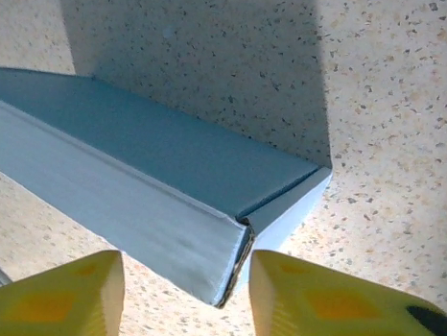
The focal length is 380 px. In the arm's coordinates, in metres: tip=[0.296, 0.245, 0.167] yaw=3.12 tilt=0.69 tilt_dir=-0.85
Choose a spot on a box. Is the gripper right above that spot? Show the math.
Box: pixel (123, 155)
Spot straight below the gripper: (223, 246)
Gap right in the picture ≈ -0.045 m
Gap up in the picture ≈ 0.027 m
Picture right, in the arm's axes = (cos(yaw), sin(yaw)) = (cos(3.12), sin(3.12)) = (-1.000, 0.022)
Picture up, in the arm's axes = (-sin(yaw), cos(yaw)) = (-0.022, -1.000)
Move = gap right * picture right + gap up * picture up = -0.045 * (-1.000, 0.022) + 0.027 * (-0.022, -1.000) = (0.044, -0.028) m
Goal = tip + move = (0.296, 0.245) + (0.044, -0.028) = (0.340, 0.217) m
Distance to move = sqrt(0.044^2 + (-0.028)^2) = 0.052 m
Lined up (within 0.02 m)? 0.052 >= 0.02, so no
